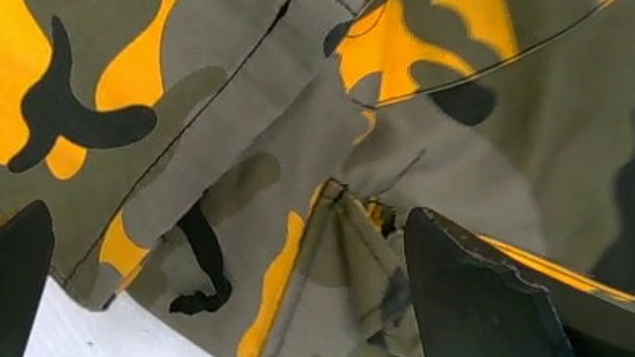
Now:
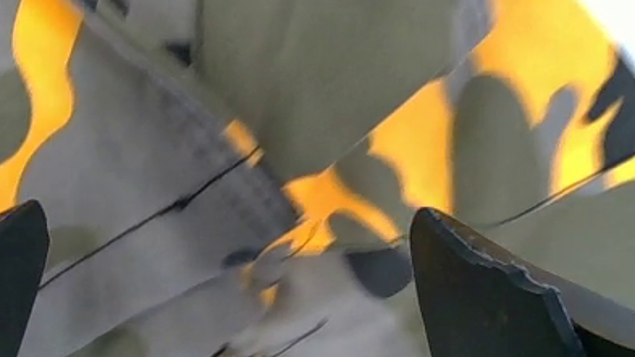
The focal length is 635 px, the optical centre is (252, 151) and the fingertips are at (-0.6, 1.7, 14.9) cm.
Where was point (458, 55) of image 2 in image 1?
out of view
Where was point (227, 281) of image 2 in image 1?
[332, 80]
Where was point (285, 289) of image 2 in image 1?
[384, 133]
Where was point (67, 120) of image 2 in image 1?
out of view
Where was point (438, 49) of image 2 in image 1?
out of view
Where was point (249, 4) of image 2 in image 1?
out of view
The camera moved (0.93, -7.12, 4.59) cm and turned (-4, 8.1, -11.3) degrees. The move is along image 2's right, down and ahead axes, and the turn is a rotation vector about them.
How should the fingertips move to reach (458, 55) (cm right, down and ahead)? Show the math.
Same point in image 1: out of view, so can't triangulate
Depth ≈ 17.0 cm
Right of the camera = (x − centre x) × depth ÷ focal length = (458 − 252) × 17.0 ÷ 635 = 5.5 cm
Down from the camera = (y − centre y) × depth ÷ focal length = (55 − 151) × 17.0 ÷ 635 = -2.6 cm
From the fingertips = (right, down, depth) − fingertips = (5.5, -2.6, 17.0) − (-0.6, 1.7, 14.9) = (6.1, -4.3, 2.1) cm
Would closing now pinch that exact spot? no
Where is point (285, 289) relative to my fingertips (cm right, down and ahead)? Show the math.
Same point in image 1: (384, 133)
Lens distortion: small
Without the rotation = (384, 133) rotated by (4, -8.1, 11.3) degrees = (298, 107)
Disparity in y = 107 − 289 = -182 px
Pixels from centre = 107 − 151 = -44 px
Depth = (focal length × move down − pixels from centre × move ahead) ÷ disparity = (635 × (-7.12) − (-44) × 4.59) ÷ (-182) = (-4521.2 − (-201.96)) ÷ (-182) = -4319.24 ÷ (-182) = 23.7 cm
Right of the camera = (x − centre x) × depth ÷ focal length = (285 − 252) × 23.7 ÷ 635 = 1.2 cm
Down from the camera = (y − centre y) × depth ÷ focal length = (289 − 151) × 23.7 ÷ 635 = 5.2 cm
From the fingertips = (right, down, depth) − fingertips = (1.2, 5.2, 23.7) − (-0.6, 1.7, 14.9) = (1.8, 3.5, 8.8) cm
Would closing now pinch that exact spot? no
